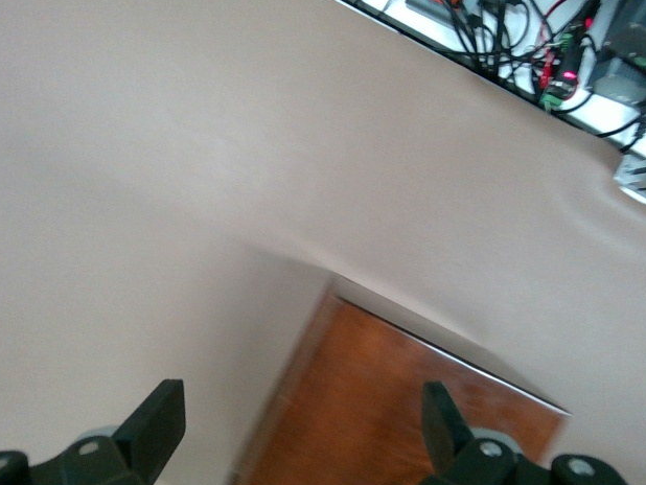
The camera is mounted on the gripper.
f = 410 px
- Is the surface at [621, 166] nearer the camera than the surface at [272, 430], or is it the reverse? Tell me briefly.
- The surface at [272, 430] is nearer the lens.
- what depth is the surface at [323, 30] at
(in centimeters) Tell me briefly.
- The camera is 59.3 centimeters from the surface at [323, 30].
- How far does the surface at [40, 421] sit from the surface at [323, 30] (centimeters)? Tell me briefly.
- Roughly 72.8 centimeters.
- Would the surface at [59, 293] be farther from the viewpoint than the surface at [528, 474]?
- yes
- Give me the range from the camera to the surface at [19, 114]. (in centimeters) Tell me briefly.
- Close to 60.2 centimeters.
- Has the surface at [40, 421] got more than 42 centimeters of space between it and the camera?
- yes
- If you measured straight from the surface at [272, 430] to the surface at [19, 114] with a ruler, what would you get (centimeters)? Tell me briefly.
- About 58.4 centimeters.
